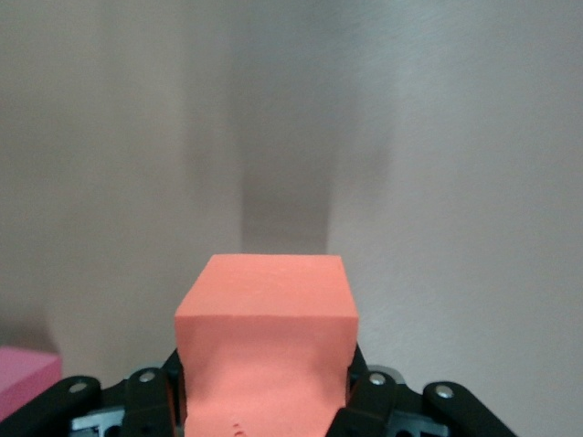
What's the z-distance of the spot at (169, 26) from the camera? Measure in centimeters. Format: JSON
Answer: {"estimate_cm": 26.3}
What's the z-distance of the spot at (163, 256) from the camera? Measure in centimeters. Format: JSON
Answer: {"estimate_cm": 28.2}
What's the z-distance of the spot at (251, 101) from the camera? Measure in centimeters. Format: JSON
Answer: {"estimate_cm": 25.9}
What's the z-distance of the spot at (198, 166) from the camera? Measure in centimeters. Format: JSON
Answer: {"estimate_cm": 27.0}
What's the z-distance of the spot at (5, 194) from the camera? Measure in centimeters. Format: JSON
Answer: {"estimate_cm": 29.8}
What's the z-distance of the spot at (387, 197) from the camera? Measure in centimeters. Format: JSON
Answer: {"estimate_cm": 25.1}
